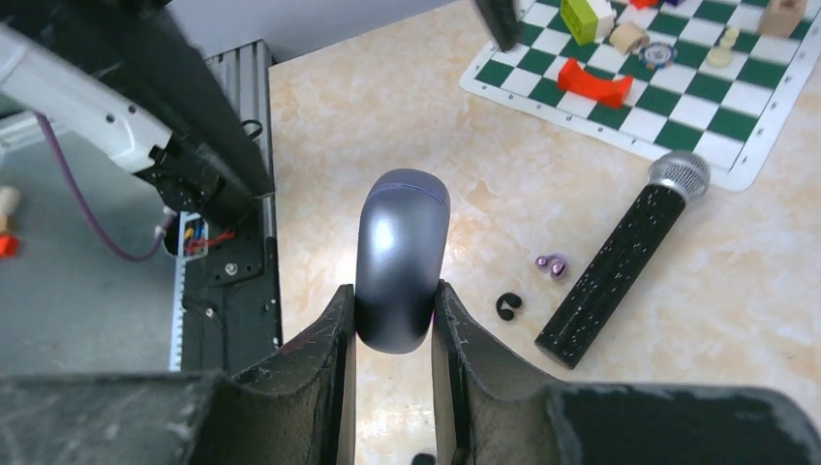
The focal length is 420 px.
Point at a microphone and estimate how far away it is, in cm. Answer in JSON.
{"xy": [680, 170], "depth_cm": 37.1}
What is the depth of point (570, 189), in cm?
44.0
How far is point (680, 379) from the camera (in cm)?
34.7
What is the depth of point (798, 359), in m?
0.33
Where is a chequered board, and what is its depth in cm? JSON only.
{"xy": [702, 108], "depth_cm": 44.2}
